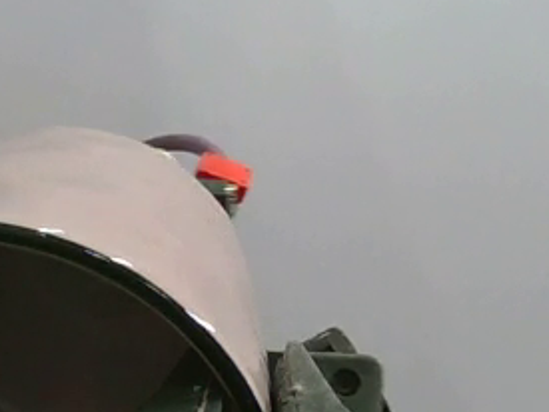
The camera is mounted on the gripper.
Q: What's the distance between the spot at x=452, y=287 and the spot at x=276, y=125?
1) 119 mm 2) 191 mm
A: 2
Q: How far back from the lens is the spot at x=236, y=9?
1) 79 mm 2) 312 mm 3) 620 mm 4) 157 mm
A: 3
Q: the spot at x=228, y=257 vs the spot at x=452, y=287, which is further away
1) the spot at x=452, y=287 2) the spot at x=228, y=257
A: 1
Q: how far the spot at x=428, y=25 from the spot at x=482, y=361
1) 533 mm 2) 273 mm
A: 2
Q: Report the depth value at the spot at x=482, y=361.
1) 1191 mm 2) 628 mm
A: 2
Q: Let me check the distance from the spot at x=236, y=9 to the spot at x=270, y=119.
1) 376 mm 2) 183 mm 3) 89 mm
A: 3
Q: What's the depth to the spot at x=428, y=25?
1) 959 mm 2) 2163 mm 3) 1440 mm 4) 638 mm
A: 4
